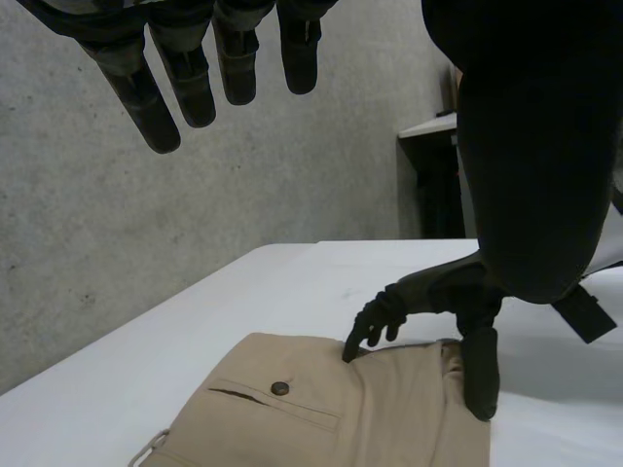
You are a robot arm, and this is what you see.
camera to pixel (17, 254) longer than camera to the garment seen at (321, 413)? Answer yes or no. yes
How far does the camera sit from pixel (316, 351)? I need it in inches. 17.3 inches
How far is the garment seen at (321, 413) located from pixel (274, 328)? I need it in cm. 21.2 centimetres
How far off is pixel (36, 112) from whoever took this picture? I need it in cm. 59.6 centimetres
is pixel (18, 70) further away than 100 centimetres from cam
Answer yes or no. no
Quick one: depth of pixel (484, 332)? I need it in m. 0.309 metres
